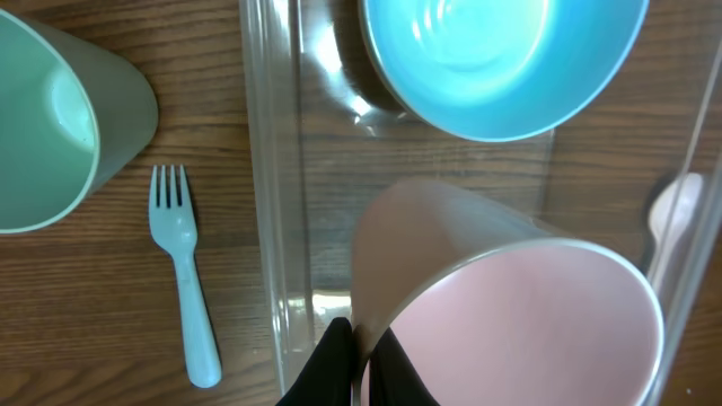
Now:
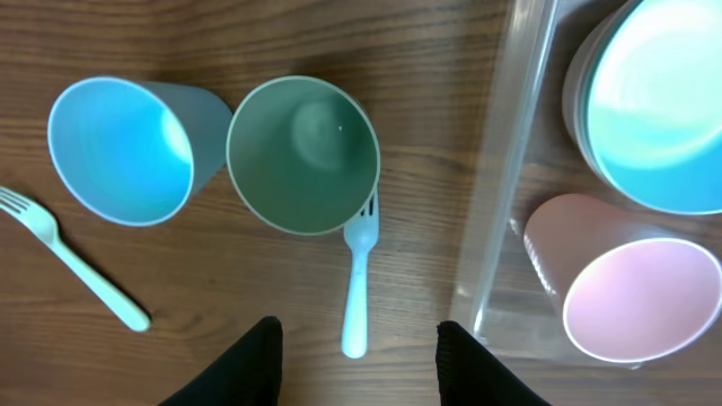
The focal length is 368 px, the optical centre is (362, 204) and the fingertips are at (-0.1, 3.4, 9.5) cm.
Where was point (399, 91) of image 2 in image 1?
[183, 47]
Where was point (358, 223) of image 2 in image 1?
[167, 220]
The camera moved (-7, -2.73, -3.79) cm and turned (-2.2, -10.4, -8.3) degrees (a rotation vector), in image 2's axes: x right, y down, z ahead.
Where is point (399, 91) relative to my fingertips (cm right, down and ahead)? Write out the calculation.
In image 1: (183, 47)
Lens distortion: small
With the camera's turn undone = (183, 47) rotated by (2.2, 10.4, 8.3) degrees = (281, 22)
Shift in x = 281 - 399 = -118 px
Pixels from centre = 281 - 362 = -81 px
Depth = (focal length * move right - pixels from centre * move ahead) / shift = (368 * (-7) - (-81) * (-3.79)) / (-118) = (-2576 - 306.99) / (-118) = -2882.99 / (-118) = 24.4 cm
Right of the camera = (x - centre x) * depth / focal length = (399 - 362) * 24.4 / 368 = 2.5 cm
Down from the camera = (y - centre y) * depth / focal length = (91 - 204) * 24.4 / 368 = -7.5 cm
Offset = (right, down, depth) - fingertips = (2.5, -7.5, 24.4) - (-0.1, 3.4, 9.5) = (2.6, -10.9, 14.9) cm
Would closing now pinch that exact spot? no
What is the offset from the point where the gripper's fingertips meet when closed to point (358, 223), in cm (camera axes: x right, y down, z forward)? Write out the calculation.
In image 1: (167, 220)
Lens distortion: small
With the camera's turn undone = (167, 220) rotated by (2.2, 10.4, 8.3) degrees = (246, 184)
Shift in x = 246 - 358 = -112 px
Pixels from centre = 246 - 362 = -116 px
Depth = (focal length * move right - pixels from centre * move ahead) / shift = (368 * (-7) - (-116) * (-3.79)) / (-112) = (-2576 - 439.64) / (-112) = -3015.64 / (-112) = 26.9 cm
Right of the camera = (x - centre x) * depth / focal length = (358 - 362) * 26.9 / 368 = -0.3 cm
Down from the camera = (y - centre y) * depth / focal length = (223 - 204) * 26.9 / 368 = 1.4 cm
Offset = (right, down, depth) - fingertips = (-0.3, 1.4, 26.9) - (-0.1, 3.4, 9.5) = (-0.2, -2.0, 17.4) cm
Would closing now pinch that exact spot? no
